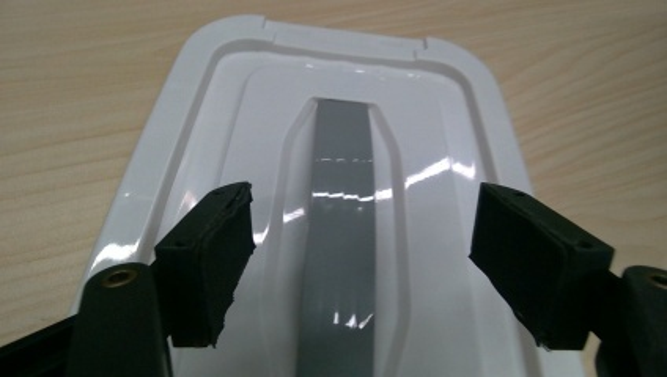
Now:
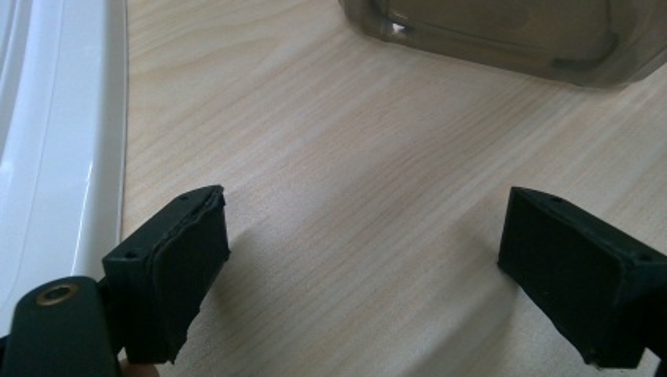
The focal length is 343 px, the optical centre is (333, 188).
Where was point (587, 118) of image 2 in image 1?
out of view
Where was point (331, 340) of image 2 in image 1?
out of view
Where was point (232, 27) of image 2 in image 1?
[610, 220]
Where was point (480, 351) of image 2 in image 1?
out of view
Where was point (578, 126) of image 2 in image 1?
out of view
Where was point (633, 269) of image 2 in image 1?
on the gripper
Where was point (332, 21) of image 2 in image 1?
out of view
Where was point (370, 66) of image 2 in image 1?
out of view
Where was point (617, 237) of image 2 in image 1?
on the gripper
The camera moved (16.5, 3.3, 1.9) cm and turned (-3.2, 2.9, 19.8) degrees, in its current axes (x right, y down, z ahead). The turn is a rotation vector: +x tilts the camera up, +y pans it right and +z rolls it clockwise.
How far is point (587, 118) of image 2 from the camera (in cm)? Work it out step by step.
Match in image 1: out of view, so can't triangulate
Depth by eye ≈ 12.7 cm
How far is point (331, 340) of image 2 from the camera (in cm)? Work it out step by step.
Match in image 1: out of view, so can't triangulate
Depth by eye ≈ 9.3 cm
